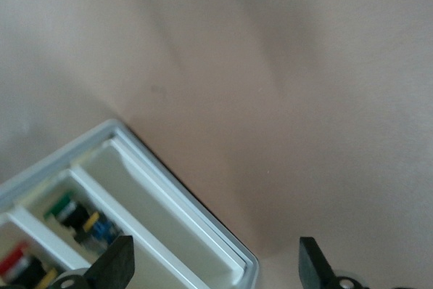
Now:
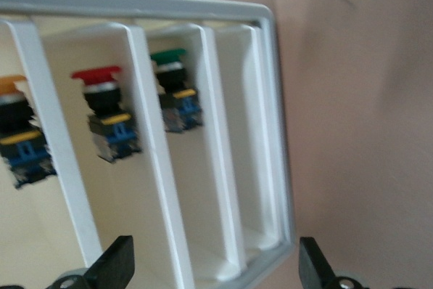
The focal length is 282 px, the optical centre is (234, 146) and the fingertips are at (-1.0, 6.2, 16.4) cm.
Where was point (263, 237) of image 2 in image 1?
[232, 273]
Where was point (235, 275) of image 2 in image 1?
out of view
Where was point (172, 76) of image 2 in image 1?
[73, 215]
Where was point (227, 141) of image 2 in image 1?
[145, 230]
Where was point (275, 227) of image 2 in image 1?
[233, 259]
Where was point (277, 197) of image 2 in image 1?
[216, 237]
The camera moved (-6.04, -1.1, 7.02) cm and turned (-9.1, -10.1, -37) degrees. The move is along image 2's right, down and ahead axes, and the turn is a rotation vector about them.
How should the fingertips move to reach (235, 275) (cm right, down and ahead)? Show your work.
In image 1: out of view, so can't triangulate
Depth by eye ~ 29.9 cm
Right of the camera = (x - centre x) * depth / focal length = (235 - 234) * 29.9 / 282 = 0.1 cm
Down from the camera = (y - centre y) * depth / focal length = (275 - 146) * 29.9 / 282 = 13.7 cm
Offset = (right, down, depth) - fingertips = (0.1, 13.7, 29.9) - (-1.0, 6.2, 16.4) = (1.1, 7.5, 13.5) cm
Would the fingertips close on that exact spot? no
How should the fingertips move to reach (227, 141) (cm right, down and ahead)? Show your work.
In image 1: (145, 230)
Lens distortion: small
Corrected for the turn = (145, 230) rotated by (9.1, 10.1, 37) degrees = (179, 133)
Shift in x = 179 - 227 = -48 px
Pixels from centre = 179 - 234 = -55 px
Depth = (focal length * move right - pixels from centre * move ahead) / shift = (282 * (-6.04) - (-55) * 7.02) / (-48) = (-1703.28 - (-386.1)) / (-48) = -1317.18 / (-48) = 27.4 cm
Right of the camera = (x - centre x) * depth / focal length = (227 - 234) * 27.4 / 282 = -0.7 cm
Down from the camera = (y - centre y) * depth / focal length = (141 - 146) * 27.4 / 282 = -0.5 cm
Offset = (right, down, depth) - fingertips = (-0.7, -0.5, 27.4) - (-1.0, 6.2, 16.4) = (0.3, -6.7, 11.0) cm
Would the fingertips close on that exact spot? no
